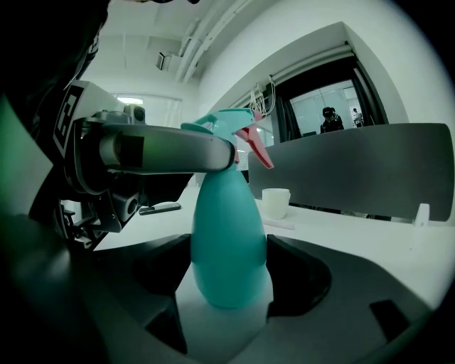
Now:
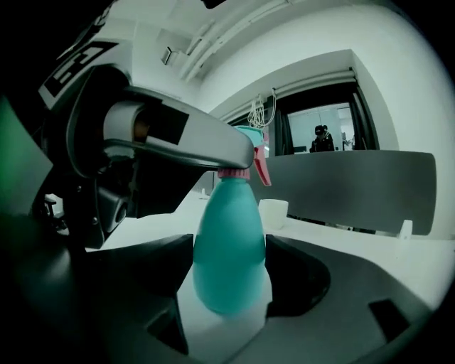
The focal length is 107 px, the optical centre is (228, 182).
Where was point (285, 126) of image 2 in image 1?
[288, 112]
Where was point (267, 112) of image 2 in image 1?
[268, 101]
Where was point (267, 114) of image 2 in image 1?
[268, 103]
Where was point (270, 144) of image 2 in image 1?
[274, 133]
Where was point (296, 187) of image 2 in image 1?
[299, 174]
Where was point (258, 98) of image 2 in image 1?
[256, 87]
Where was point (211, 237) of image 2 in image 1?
moved
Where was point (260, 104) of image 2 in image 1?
[259, 93]
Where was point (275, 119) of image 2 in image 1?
[276, 106]
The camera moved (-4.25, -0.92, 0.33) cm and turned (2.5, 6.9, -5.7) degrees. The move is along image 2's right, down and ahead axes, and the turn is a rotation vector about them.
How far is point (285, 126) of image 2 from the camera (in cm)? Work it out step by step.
Match in image 1: (288, 112)
Lens distortion: too large to triangulate
Depth ≈ 92.1 cm
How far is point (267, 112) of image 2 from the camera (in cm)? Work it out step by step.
Match in image 1: (268, 101)
Lens distortion: too large to triangulate
Depth ≈ 90.0 cm
